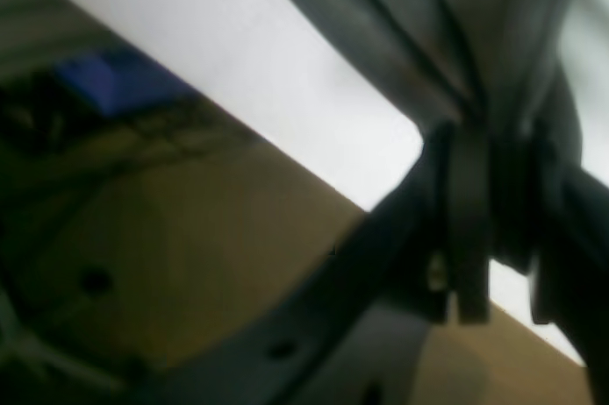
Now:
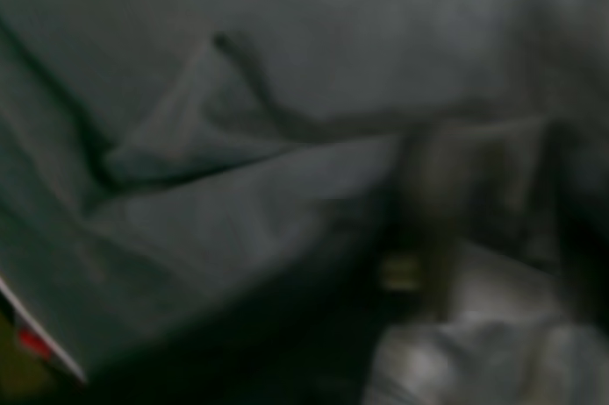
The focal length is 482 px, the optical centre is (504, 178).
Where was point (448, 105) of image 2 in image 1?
out of view
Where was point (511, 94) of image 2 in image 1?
out of view
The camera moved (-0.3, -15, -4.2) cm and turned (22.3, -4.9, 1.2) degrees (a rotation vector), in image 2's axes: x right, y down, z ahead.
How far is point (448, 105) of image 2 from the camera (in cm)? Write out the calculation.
Same point in image 1: out of view, so can't triangulate
Depth ≈ 11.8 cm
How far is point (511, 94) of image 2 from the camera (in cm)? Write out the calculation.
Same point in image 1: out of view, so can't triangulate
Depth ≈ 11.5 cm
